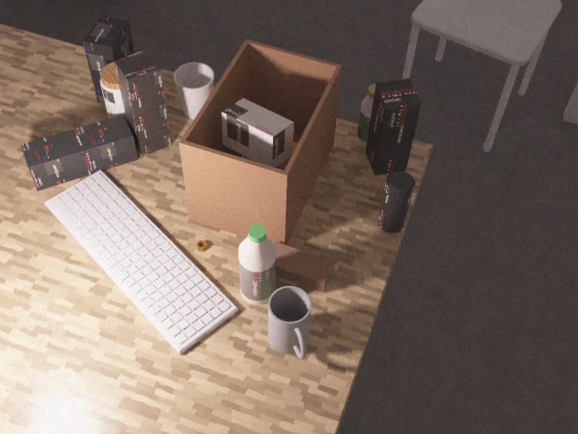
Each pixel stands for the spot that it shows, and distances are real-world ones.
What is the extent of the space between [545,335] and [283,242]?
130.5cm

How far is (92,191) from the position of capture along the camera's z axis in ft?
4.773

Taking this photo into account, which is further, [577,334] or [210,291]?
[577,334]

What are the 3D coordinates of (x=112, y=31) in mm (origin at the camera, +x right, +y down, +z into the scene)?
(-366, -384, 1513)

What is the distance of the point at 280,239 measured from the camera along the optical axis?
137.5 centimetres

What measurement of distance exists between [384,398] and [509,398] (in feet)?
1.255

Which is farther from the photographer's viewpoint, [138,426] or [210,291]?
[210,291]

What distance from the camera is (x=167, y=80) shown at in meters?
1.676

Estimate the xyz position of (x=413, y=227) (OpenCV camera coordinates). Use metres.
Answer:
(0.442, 0.039, 2.575)

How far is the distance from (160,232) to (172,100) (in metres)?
0.377

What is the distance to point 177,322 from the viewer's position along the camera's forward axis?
4.206 feet

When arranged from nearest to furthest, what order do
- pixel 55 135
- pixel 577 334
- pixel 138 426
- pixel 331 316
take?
pixel 138 426
pixel 331 316
pixel 55 135
pixel 577 334

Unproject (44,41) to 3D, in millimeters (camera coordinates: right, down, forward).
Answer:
(-585, -418, 1746)

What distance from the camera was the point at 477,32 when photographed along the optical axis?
2.522 meters

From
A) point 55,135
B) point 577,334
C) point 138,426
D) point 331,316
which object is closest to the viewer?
point 138,426

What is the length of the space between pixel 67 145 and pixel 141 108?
16.7cm

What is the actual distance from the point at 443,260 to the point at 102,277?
143.9cm

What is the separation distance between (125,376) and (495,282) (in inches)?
61.14

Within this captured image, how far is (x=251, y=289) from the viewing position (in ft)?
4.213

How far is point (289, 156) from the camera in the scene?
1352 mm

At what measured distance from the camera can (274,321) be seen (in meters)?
1.197

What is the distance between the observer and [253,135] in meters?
1.305
